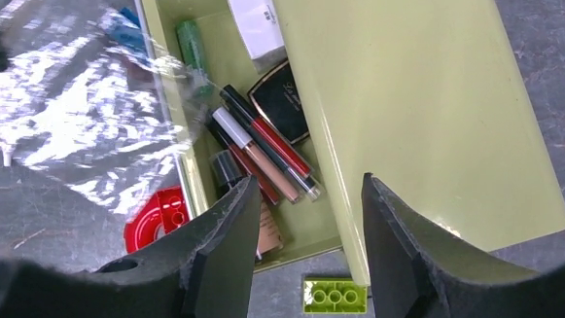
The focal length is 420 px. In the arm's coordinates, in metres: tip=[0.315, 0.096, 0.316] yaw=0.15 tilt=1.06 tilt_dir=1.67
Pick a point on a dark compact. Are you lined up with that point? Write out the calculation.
Dark compact: pixel (272, 93)
Spot straight below the gripper: (290, 201)
Gap right in the picture ≈ -0.016 m
Gap up in the picture ≈ 0.092 m
Picture right, in the arm's axes = (cos(yaw), sin(yaw)) = (cos(0.15), sin(0.15)) = (0.989, 0.149)
Picture up, in the arm's axes = (-sin(yaw), cos(yaw)) = (-0.149, 0.989)
Move = gap right × picture right + gap up × picture up = -0.016 × (0.989, 0.149) + 0.092 × (-0.149, 0.989) = (-0.030, 0.089) m
New position = tip + move = (0.315, 0.096) + (-0.030, 0.089) = (0.285, 0.185) m
Length of the move = √((-0.030)² + 0.089²) = 0.094 m
Lined up (within 0.02 m)? 0.094 ≥ 0.02, so no
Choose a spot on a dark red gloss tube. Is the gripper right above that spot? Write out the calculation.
Dark red gloss tube: pixel (240, 107)
Spot straight below the gripper: (290, 201)
Gap right in the picture ≈ -0.043 m
Gap up in the picture ≈ 0.078 m
Picture right, in the arm's axes = (cos(yaw), sin(yaw)) = (cos(0.15), sin(0.15)) = (0.989, 0.149)
Picture up, in the arm's axes = (-sin(yaw), cos(yaw)) = (-0.149, 0.989)
Move = gap right × picture right + gap up × picture up = -0.043 × (0.989, 0.149) + 0.078 × (-0.149, 0.989) = (-0.054, 0.071) m
New position = tip + move = (0.315, 0.096) + (-0.054, 0.071) = (0.261, 0.167) m
Length of the move = √((-0.054)² + 0.071²) = 0.089 m
Lined up (within 0.02 m)? 0.089 ≥ 0.02, so no
